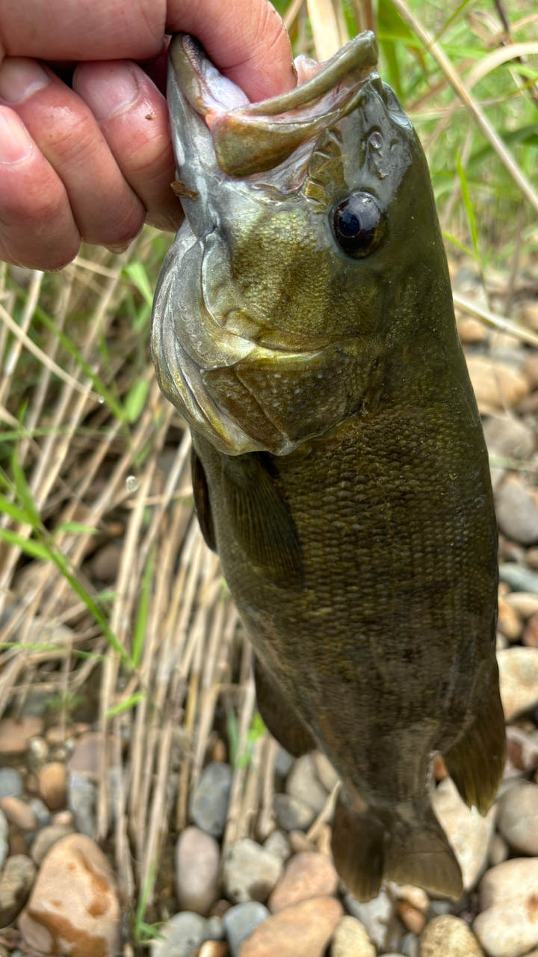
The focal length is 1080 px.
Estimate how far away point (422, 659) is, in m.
0.359
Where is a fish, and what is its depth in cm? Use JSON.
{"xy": [339, 440], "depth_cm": 32.1}
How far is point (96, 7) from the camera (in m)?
0.274
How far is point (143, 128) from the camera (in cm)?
29.7
